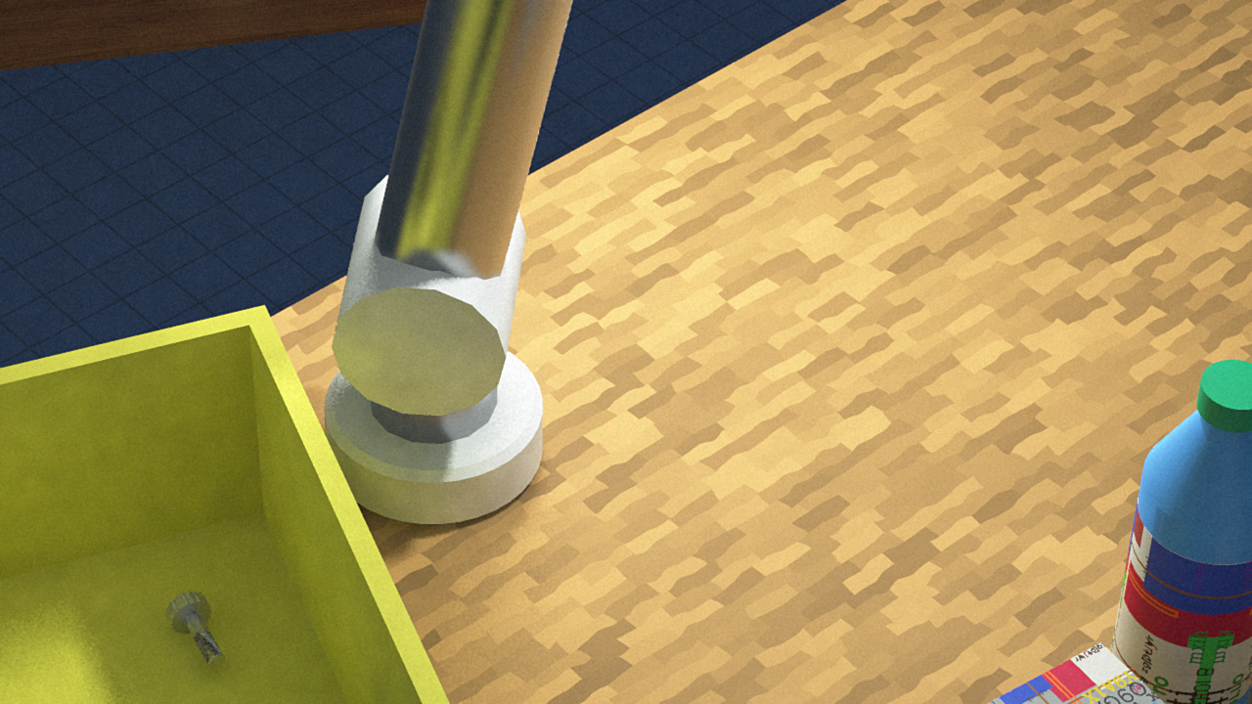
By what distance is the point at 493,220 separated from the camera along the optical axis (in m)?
1.450

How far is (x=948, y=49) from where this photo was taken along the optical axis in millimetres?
1819

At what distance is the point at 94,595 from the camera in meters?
1.504

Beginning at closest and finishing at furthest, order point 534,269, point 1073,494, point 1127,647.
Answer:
point 1127,647, point 1073,494, point 534,269

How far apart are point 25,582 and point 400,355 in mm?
201

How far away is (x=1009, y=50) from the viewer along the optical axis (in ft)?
5.970

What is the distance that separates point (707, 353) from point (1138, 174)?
0.881ft

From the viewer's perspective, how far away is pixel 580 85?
127.45 inches

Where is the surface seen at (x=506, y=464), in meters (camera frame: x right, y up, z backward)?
(-0.055, -0.052, -1.534)

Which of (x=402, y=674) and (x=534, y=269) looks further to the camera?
(x=534, y=269)

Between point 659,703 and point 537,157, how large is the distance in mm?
1723

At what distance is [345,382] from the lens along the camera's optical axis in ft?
5.132

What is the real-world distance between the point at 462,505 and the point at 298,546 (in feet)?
0.297

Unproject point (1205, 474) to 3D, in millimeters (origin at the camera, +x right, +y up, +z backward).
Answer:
(238, -50, -1371)

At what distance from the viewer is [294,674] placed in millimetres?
1472

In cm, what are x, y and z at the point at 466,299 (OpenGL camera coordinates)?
(-7.0, 2.3, -145.8)

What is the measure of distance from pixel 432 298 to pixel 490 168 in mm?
70

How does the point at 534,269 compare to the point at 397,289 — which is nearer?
the point at 397,289

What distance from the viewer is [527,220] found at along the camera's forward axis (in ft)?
5.599

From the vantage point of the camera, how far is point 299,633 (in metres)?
1.490

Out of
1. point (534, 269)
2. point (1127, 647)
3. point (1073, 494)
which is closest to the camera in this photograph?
point (1127, 647)

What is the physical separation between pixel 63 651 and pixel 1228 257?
2.044 feet
